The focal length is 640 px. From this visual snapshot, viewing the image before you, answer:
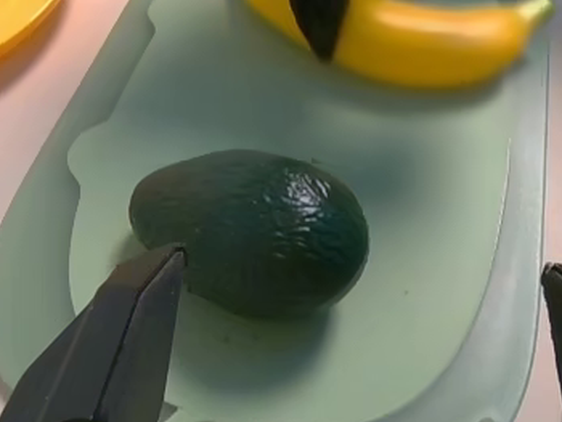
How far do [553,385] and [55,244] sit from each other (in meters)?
0.207

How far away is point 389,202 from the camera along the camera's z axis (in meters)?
0.275

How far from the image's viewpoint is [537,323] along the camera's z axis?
24.1 cm

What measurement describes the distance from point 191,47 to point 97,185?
0.304ft

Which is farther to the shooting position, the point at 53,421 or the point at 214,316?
the point at 214,316

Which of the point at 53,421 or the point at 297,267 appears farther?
the point at 297,267

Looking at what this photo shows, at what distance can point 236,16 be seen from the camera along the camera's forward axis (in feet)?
1.133

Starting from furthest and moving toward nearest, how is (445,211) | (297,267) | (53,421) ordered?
(445,211), (297,267), (53,421)

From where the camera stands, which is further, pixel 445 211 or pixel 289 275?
pixel 445 211

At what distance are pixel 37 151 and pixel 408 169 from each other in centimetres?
17.1

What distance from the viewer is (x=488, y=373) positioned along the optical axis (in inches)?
9.07

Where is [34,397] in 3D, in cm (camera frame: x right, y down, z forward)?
(-3.2, 2.4, 8.2)

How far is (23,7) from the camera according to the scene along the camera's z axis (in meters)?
0.344

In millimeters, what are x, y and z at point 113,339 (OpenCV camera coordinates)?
(-24, 18, 91)

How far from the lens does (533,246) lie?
261mm

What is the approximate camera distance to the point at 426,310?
0.806 feet

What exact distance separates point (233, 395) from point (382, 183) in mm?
113

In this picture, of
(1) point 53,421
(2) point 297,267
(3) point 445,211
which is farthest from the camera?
(3) point 445,211

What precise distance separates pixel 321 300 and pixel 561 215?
4.86 inches

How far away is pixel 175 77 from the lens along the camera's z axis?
1.058 feet

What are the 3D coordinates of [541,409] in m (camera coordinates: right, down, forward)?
(0.094, 0.072, 0.222)

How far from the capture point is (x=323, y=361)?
0.237 metres

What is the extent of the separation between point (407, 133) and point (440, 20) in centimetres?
5.8
